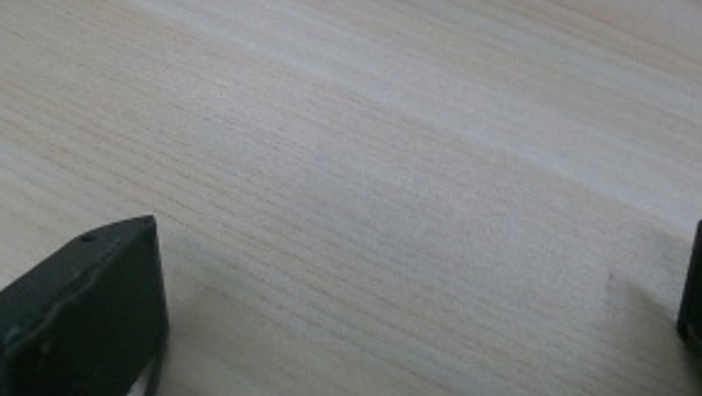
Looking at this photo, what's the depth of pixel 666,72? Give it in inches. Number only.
4.8

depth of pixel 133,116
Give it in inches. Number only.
4.8

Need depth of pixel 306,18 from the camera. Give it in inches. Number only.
5.2

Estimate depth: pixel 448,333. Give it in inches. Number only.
3.8

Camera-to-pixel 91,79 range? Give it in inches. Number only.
5.0

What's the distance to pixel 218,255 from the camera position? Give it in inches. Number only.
4.1

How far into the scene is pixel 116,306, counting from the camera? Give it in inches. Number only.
2.8

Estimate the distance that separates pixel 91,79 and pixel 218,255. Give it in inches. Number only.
2.2

